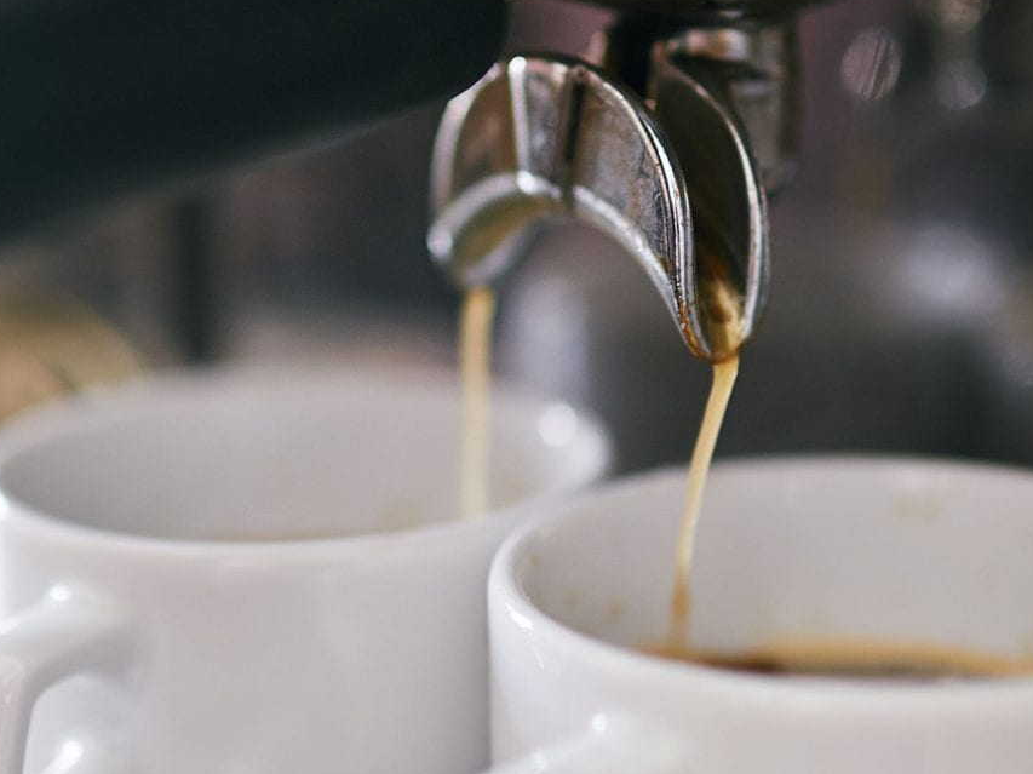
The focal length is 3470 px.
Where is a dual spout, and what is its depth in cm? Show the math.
Position in the image: (630, 165)
Edge pixels: (434, 170), (788, 156)
Size in pixels = sqrt((788 - 434)^2 + (170 - 156)^2) = 354 px
Physical size ≈ 3.0 cm
Depth = focal length * physical size / size in pixels = 3470 * 3.0 / 354 = 29.4 cm
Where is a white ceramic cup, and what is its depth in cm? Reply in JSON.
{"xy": [230, 643], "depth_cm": 31.7}
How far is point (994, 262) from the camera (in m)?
0.373
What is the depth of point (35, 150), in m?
0.230
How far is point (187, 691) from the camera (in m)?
0.318
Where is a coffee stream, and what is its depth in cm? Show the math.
Position in the image: (694, 506)
Edge pixels: (672, 653), (722, 357)
Size in pixels = sqrt((722 - 672)^2 + (653 - 357)^2) = 300 px
Physical size ≈ 2.8 cm
Depth = focal length * physical size / size in pixels = 3470 * 2.8 / 300 = 32.4 cm
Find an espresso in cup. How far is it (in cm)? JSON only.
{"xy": [860, 660], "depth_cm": 33.2}
